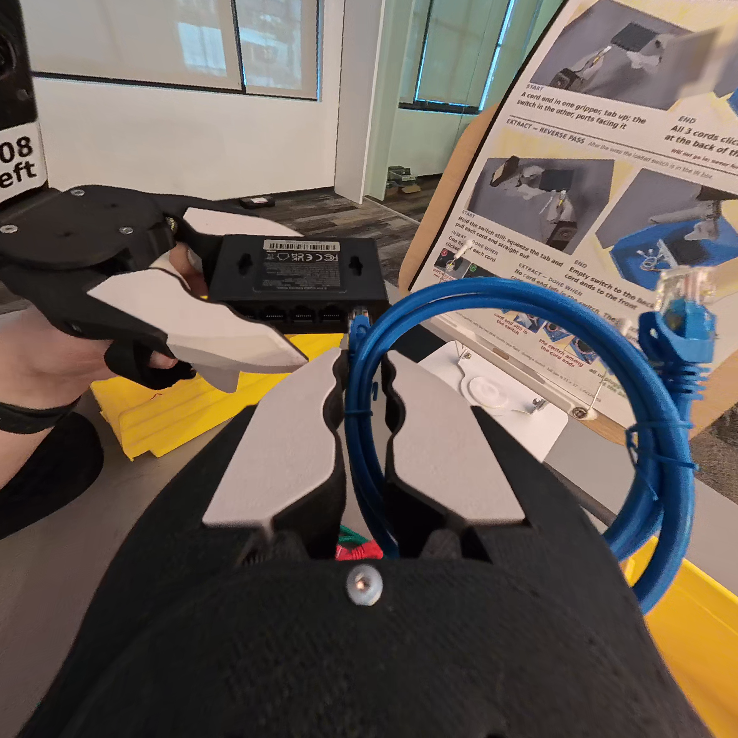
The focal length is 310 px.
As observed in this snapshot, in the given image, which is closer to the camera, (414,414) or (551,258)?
(414,414)

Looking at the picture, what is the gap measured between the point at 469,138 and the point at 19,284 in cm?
39.9

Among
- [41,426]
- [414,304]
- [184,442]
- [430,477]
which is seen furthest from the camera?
[184,442]

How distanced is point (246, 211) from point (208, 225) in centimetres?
2.6

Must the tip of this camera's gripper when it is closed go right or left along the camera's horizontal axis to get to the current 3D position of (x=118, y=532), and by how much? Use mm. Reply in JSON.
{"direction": "left", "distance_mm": 238}

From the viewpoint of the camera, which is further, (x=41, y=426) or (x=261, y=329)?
(x=41, y=426)

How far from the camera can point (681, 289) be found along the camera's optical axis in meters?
0.09

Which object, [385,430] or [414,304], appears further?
[385,430]

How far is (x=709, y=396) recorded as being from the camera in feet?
0.85

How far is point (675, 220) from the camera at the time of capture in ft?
0.83

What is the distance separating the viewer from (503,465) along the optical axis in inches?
2.96

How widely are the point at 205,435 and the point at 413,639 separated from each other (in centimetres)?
39.6

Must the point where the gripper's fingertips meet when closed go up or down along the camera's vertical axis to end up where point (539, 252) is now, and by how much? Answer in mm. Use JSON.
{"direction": "up", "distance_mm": 112}

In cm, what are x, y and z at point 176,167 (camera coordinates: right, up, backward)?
(-142.6, 149.8, -229.6)

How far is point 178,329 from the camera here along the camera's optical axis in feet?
0.41

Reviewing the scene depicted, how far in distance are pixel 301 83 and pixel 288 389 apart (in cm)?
356.8

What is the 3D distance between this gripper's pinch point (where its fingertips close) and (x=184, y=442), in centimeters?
32.0

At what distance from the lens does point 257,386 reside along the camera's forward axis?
0.39 metres

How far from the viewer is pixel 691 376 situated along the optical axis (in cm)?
9.1

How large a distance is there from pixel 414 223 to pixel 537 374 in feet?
10.28

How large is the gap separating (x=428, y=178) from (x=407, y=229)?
2.08 m

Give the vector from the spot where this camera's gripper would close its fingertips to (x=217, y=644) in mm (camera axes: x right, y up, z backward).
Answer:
(-20, -46, 101)

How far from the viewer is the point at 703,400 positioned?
26.1 centimetres

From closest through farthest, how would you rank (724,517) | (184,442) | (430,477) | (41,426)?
(430,477) < (41,426) < (184,442) < (724,517)

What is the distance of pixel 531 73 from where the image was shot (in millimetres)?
302

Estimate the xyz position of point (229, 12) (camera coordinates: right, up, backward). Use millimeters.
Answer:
(-942, 2408, -2093)

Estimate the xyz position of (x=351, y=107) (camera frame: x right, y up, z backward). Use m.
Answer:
(-0.159, 2.379, -2.820)
